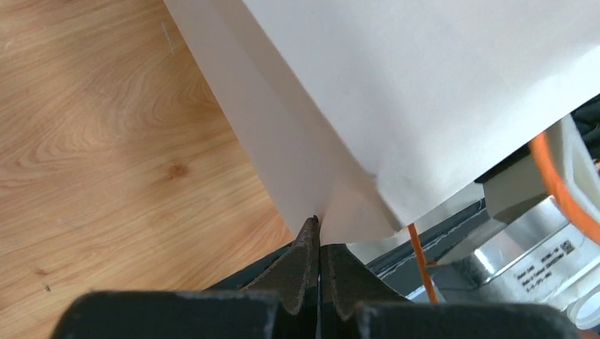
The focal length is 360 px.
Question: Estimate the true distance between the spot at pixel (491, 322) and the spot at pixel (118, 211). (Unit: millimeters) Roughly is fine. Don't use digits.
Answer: three hundred fifteen millimetres

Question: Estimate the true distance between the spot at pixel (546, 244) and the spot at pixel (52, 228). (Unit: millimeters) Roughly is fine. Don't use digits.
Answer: three hundred twenty-five millimetres

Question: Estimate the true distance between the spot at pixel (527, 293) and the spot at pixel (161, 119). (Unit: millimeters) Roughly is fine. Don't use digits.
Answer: two hundred seventy-three millimetres

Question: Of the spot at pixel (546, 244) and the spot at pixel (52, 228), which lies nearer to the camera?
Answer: the spot at pixel (546, 244)

